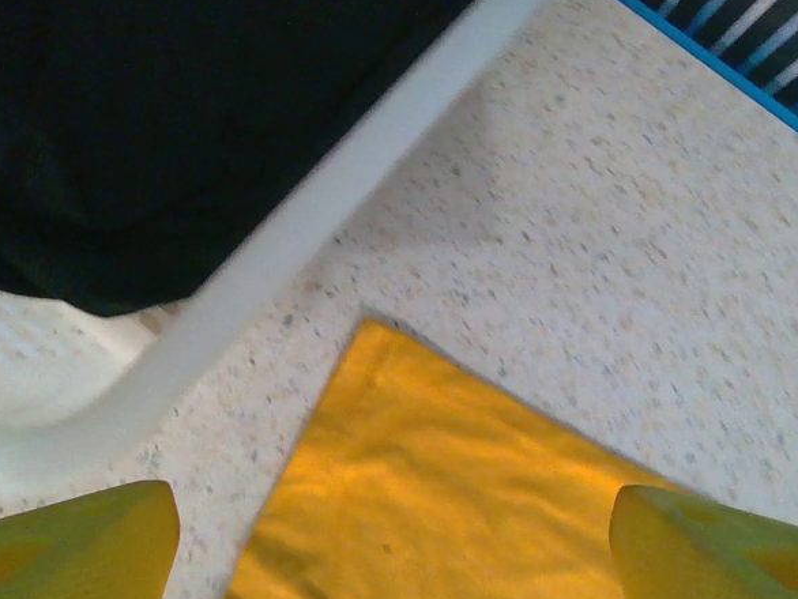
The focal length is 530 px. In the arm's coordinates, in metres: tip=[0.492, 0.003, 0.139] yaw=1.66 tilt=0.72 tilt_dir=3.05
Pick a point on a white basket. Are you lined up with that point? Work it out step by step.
White basket: pixel (56, 388)
Going straight down, the gripper lands at: (345, 476)
Error right in the image ~ -0.114 m
Error up in the image ~ 0.032 m
Image right, in the arm's axes = (cos(yaw), sin(yaw)) = (cos(1.66), sin(1.66)) = (-0.089, 0.996)
Image up, in the arm's axes = (-sin(yaw), cos(yaw)) = (-0.996, -0.089)
Move = error right * image right + error up * image up = -0.114 * (-0.089, 0.996) + 0.032 * (-0.996, -0.089) = (-0.022, -0.116) m
Goal = tip + move = (0.492, 0.003) + (-0.022, -0.116) = (0.470, -0.113) m
Distance to move = sqrt((-0.022)**2 + (-0.116)**2) = 0.118 m
Lined up (within 0.02 m)? 0.118 >= 0.02, so no
